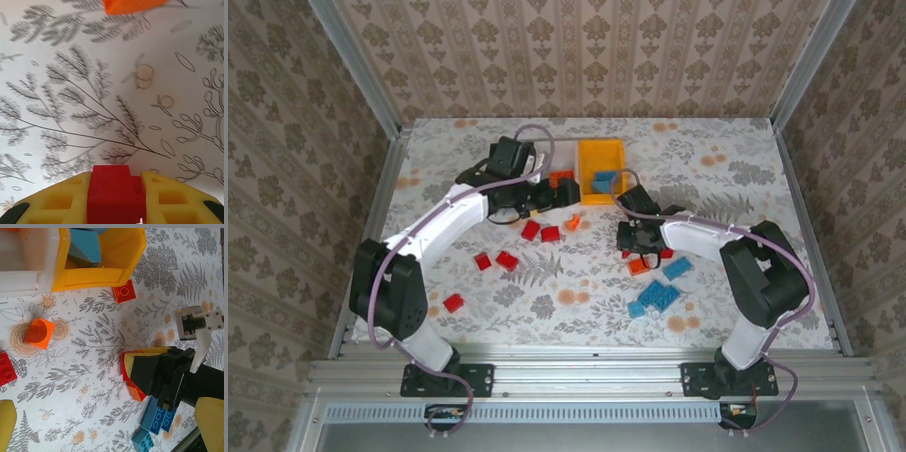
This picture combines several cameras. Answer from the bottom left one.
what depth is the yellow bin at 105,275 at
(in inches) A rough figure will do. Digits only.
9

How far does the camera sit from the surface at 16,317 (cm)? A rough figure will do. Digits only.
21

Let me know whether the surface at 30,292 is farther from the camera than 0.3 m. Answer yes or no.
No

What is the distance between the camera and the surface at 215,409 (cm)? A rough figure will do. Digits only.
8

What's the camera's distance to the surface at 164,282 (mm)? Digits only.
389

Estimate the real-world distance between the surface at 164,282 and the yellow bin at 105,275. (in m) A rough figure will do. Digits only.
0.20

